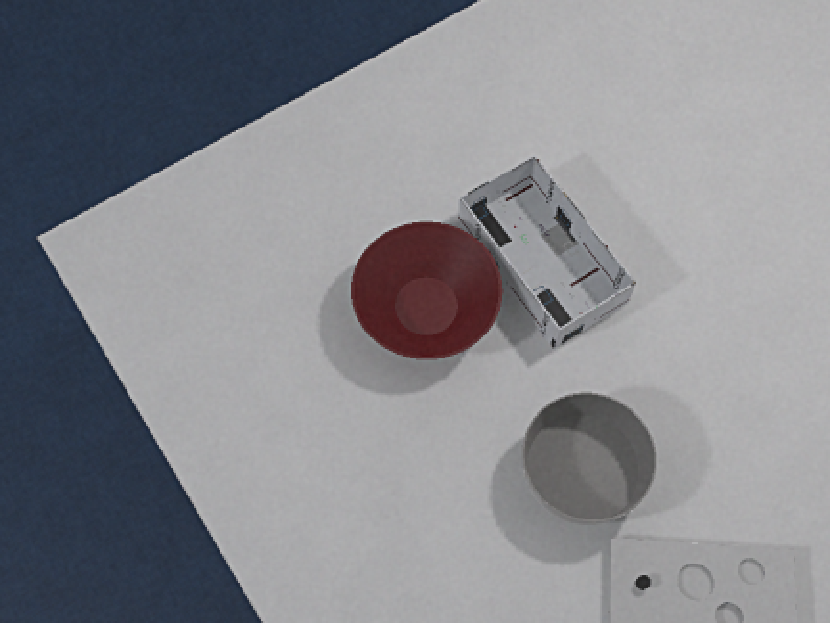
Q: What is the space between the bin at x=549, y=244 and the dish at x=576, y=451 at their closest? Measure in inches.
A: Roughly 2.5 inches.
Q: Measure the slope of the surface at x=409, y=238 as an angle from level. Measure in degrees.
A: Roughly 46°.
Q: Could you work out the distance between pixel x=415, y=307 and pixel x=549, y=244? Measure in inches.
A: Roughly 6.2 inches.
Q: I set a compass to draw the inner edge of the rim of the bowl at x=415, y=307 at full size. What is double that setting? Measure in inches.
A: Roughly 5.6 inches.
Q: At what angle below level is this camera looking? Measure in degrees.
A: Roughly 66°.
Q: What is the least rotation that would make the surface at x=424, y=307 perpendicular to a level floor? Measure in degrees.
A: Roughly 90°.
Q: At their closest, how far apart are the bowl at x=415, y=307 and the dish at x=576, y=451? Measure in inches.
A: Roughly 3.5 inches.
